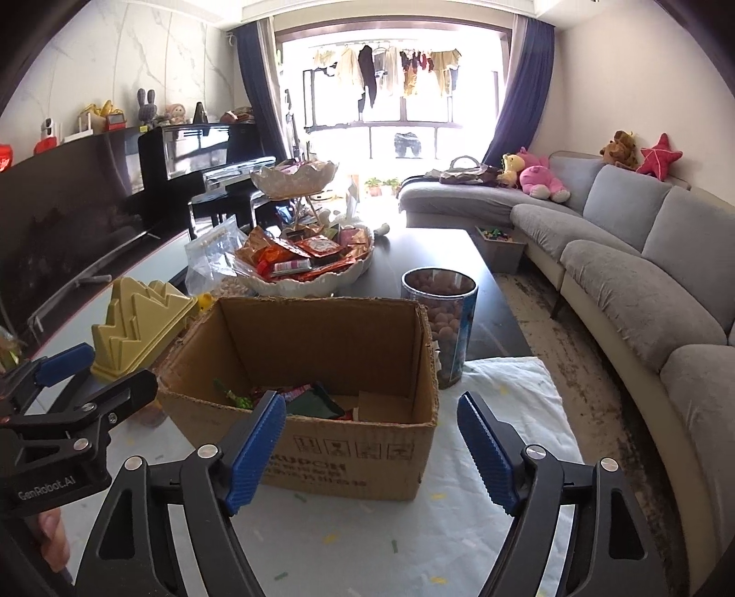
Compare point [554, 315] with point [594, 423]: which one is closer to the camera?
point [594, 423]
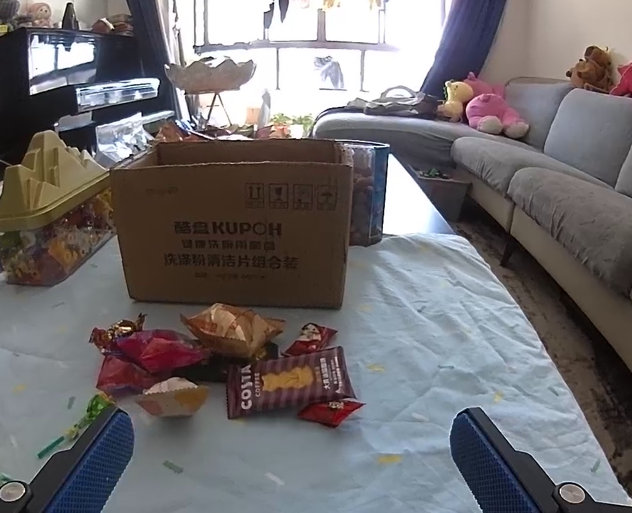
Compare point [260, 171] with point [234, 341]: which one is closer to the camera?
point [234, 341]
